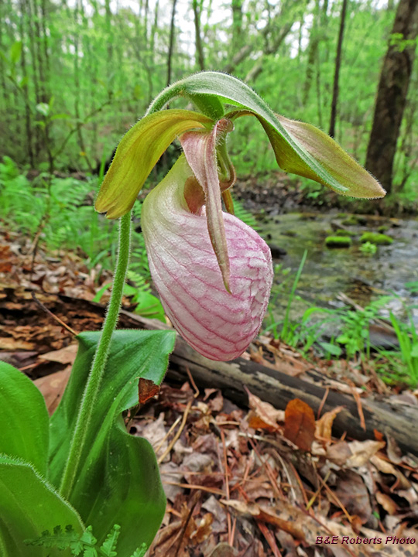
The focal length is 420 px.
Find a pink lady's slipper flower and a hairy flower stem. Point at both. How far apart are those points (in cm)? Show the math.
Pink lady's slipper flower: pixel (193, 216), depth ~ 12.4 cm
Hairy flower stem: pixel (99, 362), depth ~ 12.7 cm
Difference in the image plane ~ 5.3 cm
Depth difference = 12.7 - 12.4 = 0.3 cm
Distance = sqrt(difference in the image plane**2 + depth difference**2) = sqrt(5.3**2 + 0.3**2) = 5.3 cm
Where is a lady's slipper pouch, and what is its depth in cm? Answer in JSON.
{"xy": [202, 270], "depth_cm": 11.2}
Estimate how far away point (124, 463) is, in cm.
13.1
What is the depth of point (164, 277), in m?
0.118
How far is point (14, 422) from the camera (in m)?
0.134
